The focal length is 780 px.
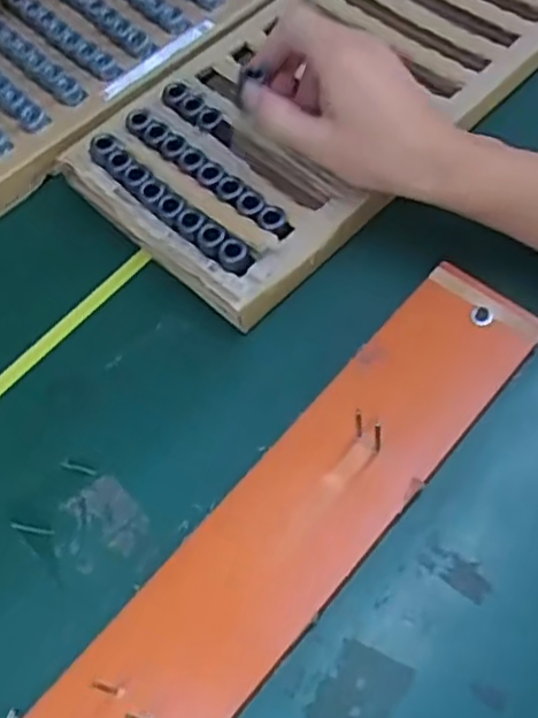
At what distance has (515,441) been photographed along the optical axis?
0.411 meters

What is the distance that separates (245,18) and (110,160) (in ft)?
0.488

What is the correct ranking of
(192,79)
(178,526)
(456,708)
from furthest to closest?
(192,79), (178,526), (456,708)

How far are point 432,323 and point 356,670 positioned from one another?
0.184 meters

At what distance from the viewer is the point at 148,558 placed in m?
0.402

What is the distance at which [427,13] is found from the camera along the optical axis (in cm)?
55.0

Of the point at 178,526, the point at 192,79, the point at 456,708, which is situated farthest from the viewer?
the point at 192,79

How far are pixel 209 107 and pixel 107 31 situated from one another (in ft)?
0.397

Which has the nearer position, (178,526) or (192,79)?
(178,526)

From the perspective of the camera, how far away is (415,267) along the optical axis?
0.455 meters

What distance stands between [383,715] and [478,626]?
2.38 inches

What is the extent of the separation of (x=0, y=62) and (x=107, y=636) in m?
0.402

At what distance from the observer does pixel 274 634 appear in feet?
1.232

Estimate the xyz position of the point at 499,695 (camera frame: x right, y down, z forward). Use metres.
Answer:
(0.105, 0.152, 0.361)

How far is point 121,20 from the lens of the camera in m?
0.552

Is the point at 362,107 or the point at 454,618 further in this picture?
the point at 362,107

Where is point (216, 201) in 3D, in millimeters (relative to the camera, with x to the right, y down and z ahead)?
(-31, -95, 469)

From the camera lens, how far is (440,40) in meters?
0.533

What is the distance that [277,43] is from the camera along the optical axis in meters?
0.441

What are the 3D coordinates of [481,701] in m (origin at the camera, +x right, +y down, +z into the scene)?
(0.096, 0.155, 0.361)

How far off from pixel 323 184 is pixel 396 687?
0.279 meters

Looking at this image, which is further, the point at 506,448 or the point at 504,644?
the point at 506,448

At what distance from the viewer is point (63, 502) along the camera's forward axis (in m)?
0.422
